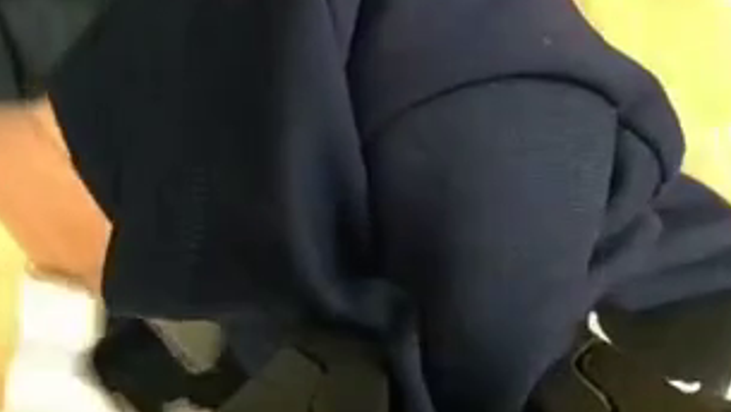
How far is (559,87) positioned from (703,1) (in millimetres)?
247

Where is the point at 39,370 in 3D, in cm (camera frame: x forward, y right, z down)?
(33.6, -13.9, 7.0)

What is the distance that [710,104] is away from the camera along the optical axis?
318 mm

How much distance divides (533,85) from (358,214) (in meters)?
0.028

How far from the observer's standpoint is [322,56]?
0.099 m

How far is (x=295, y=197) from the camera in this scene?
9.7 cm

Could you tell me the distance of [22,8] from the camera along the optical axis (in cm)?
28.6

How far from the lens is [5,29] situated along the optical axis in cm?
28.6

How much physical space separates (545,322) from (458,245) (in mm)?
13

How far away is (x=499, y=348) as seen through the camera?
76 millimetres

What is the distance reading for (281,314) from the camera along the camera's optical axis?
0.097m

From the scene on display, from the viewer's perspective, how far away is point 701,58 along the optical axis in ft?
1.032

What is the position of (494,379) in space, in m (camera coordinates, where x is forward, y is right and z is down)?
(0.074, 0.012, 0.016)

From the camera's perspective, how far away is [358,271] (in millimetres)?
95

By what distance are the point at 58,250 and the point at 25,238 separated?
0.015m

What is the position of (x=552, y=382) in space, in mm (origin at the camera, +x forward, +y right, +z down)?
(69, 16, 15)
